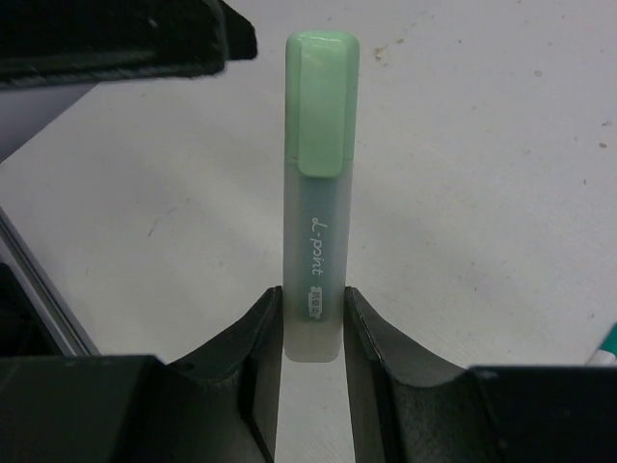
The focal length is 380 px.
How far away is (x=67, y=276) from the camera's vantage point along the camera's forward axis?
41.9 centimetres

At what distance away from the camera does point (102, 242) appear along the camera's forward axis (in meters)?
0.428

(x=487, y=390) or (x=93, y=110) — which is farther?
(x=93, y=110)

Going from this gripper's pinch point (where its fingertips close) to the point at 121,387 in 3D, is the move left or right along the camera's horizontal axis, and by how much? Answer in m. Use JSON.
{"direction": "left", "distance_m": 0.016}

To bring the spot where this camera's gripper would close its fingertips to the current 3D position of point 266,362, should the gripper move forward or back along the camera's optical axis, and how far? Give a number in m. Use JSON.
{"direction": "back", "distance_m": 0.057}

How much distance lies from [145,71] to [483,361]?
1.075 feet

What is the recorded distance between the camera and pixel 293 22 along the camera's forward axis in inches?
20.32

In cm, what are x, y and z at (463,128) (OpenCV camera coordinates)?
(15.8, -11.7, 40.5)

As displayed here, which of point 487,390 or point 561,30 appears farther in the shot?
point 561,30

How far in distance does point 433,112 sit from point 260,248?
9.51 inches

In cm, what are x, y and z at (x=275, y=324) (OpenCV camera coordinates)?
(-1.2, 2.6, 11.4)

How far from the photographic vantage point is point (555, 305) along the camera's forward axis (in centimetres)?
32.2

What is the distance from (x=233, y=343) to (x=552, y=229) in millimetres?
352

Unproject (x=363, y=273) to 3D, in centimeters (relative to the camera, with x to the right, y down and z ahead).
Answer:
(4.5, 3.4, 36.1)

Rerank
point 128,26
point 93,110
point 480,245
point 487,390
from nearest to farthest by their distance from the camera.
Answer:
point 487,390 → point 128,26 → point 480,245 → point 93,110

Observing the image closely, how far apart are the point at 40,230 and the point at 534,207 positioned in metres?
0.549

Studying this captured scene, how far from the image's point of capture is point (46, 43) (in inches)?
2.49

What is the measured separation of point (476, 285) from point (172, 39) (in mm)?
330

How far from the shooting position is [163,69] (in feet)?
0.227

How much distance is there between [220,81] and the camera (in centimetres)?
49.6

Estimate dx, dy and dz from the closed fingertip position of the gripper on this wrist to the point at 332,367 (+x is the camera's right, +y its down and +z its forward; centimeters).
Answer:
(1.5, 9.7, 18.3)

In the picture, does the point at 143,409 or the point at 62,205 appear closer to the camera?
the point at 143,409

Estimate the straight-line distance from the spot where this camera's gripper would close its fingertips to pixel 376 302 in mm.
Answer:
211

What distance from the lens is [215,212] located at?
417 millimetres

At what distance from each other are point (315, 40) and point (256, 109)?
1.227ft

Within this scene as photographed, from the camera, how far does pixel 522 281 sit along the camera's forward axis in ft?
1.095

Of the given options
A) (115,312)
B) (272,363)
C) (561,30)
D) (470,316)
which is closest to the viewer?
(272,363)
